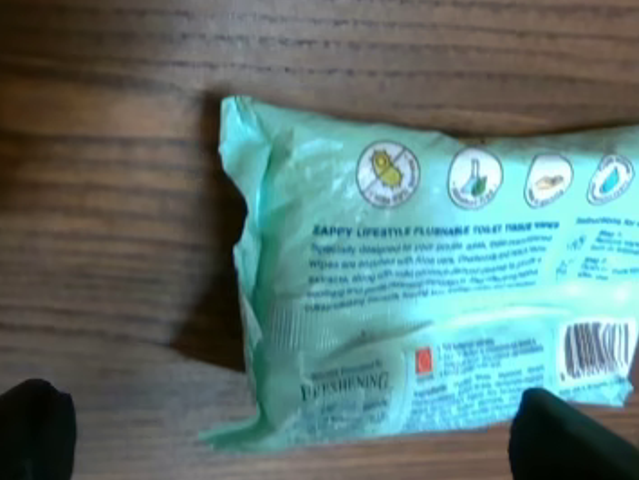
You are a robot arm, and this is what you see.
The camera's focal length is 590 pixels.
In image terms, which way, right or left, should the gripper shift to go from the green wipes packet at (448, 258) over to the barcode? right
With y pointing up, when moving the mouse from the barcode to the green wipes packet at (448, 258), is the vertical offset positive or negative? positive
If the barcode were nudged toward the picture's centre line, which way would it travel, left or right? left
